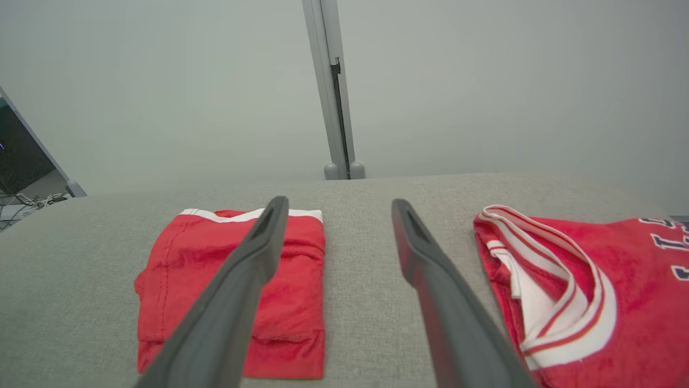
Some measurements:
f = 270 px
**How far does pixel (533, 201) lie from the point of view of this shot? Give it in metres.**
0.323 m

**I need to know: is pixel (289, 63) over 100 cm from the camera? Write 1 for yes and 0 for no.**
0

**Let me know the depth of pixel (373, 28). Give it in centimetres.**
52.4 cm

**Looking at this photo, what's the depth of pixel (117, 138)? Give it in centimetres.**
77.5 cm

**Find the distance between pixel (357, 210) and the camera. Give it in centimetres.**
34.4 cm

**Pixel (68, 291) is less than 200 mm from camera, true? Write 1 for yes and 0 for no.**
0

